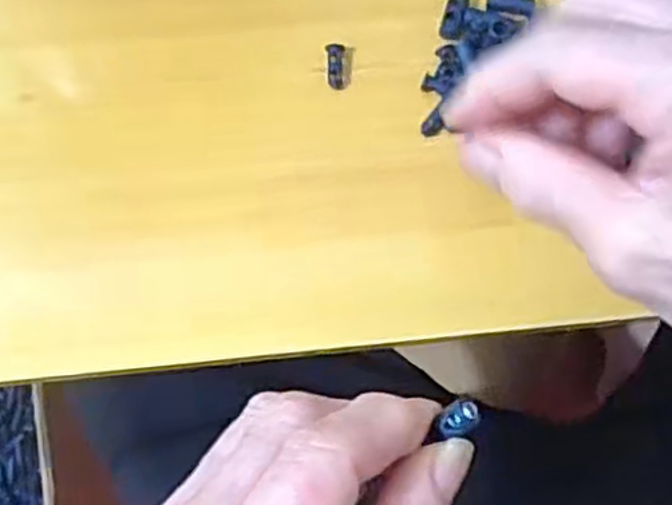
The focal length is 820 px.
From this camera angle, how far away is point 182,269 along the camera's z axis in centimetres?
44.3

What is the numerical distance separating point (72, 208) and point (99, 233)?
0.019 m

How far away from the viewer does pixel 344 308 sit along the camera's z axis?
0.473 metres

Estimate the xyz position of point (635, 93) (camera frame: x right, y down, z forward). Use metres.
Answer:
(0.070, -0.037, 0.189)

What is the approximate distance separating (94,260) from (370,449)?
263mm

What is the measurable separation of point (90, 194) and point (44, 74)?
0.062 meters

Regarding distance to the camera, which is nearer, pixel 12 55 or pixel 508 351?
pixel 12 55

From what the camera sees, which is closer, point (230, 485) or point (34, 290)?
point (230, 485)

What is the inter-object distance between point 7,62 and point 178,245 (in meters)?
0.123

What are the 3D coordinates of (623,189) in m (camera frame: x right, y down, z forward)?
(0.073, -0.016, 0.205)

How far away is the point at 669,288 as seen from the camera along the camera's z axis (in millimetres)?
195

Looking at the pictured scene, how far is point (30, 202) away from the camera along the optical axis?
399mm

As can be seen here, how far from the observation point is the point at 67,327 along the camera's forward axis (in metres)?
0.406

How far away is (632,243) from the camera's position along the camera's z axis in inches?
7.76

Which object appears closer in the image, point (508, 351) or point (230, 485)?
point (230, 485)

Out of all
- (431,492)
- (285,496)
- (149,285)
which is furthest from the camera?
(149,285)

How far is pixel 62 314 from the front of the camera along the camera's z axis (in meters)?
0.404

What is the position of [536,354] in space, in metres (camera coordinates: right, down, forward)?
(0.106, 0.054, 0.434)

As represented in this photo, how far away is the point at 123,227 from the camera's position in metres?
0.429

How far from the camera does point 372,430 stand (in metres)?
0.197

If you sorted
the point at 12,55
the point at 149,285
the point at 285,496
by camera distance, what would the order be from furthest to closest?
the point at 149,285 → the point at 12,55 → the point at 285,496

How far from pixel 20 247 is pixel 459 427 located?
26.0 centimetres
